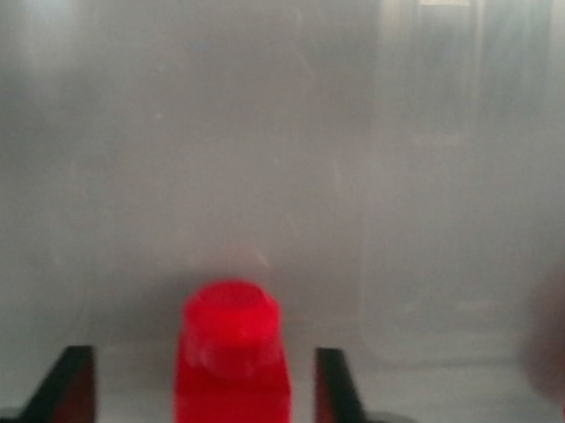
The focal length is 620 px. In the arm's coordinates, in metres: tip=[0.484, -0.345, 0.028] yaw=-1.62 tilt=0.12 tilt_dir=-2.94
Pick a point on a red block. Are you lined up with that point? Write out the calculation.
Red block: at (230, 396)
Going straight down, the gripper lands at: (202, 402)
Error right in the picture ≈ 0.008 m
Error up in the picture ≈ 0.006 m
Picture right, in the arm's axes = (cos(yaw), sin(yaw)) = (cos(-1.62), sin(-1.62)) = (-0.049, -0.999)
Picture up, in the arm's axes = (-sin(yaw), cos(yaw)) = (0.999, -0.049)
Move = error right × picture right + error up × picture up = 0.008 × (-0.049, -0.999) + 0.006 × (0.999, -0.049) = (0.006, -0.008) m
New position = tip + move = (0.484, -0.345) + (0.006, -0.008) = (0.490, -0.353) m
Distance to move = √(0.006² + (-0.008)²) = 0.010 m
Lined up (within 0.02 m)? 0.010 < 0.02, so yes
